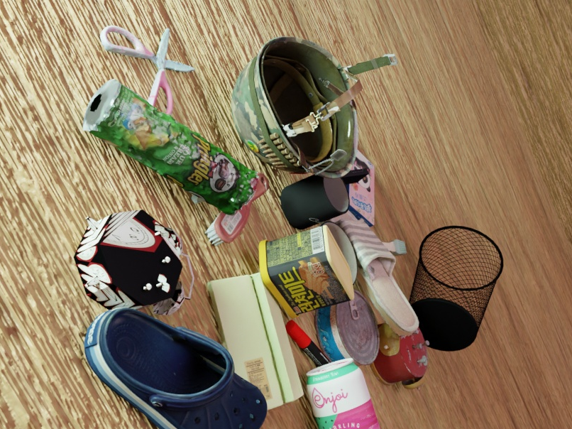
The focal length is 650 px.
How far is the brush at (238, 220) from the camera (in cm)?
94.8
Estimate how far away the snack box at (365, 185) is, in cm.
127.9
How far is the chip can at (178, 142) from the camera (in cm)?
81.6
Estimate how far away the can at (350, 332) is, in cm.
108.9
